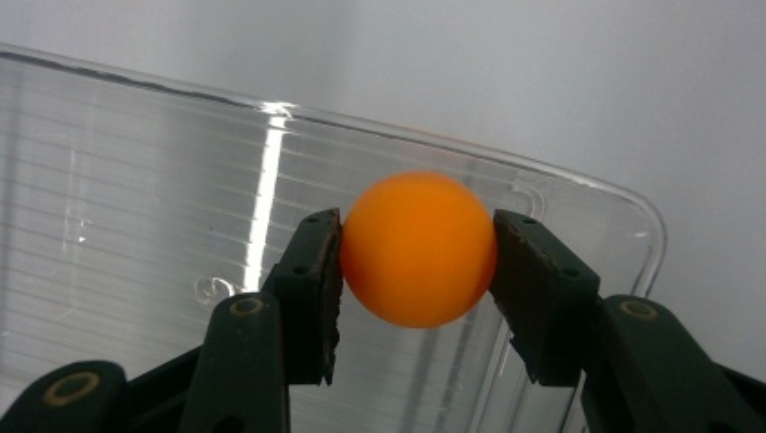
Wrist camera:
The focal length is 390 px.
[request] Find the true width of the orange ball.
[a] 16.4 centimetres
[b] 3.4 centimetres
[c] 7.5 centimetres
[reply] [b] 3.4 centimetres
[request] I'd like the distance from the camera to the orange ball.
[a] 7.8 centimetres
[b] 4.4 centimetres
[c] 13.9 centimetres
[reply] [a] 7.8 centimetres
